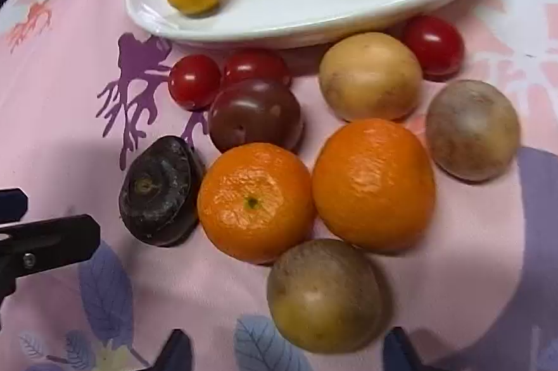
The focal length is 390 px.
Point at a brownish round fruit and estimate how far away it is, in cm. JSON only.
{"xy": [326, 296], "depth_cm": 12.2}
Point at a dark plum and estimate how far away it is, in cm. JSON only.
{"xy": [254, 115], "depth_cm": 15.1}
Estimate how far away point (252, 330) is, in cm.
15.2
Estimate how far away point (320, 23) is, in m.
0.148
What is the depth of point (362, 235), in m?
0.127
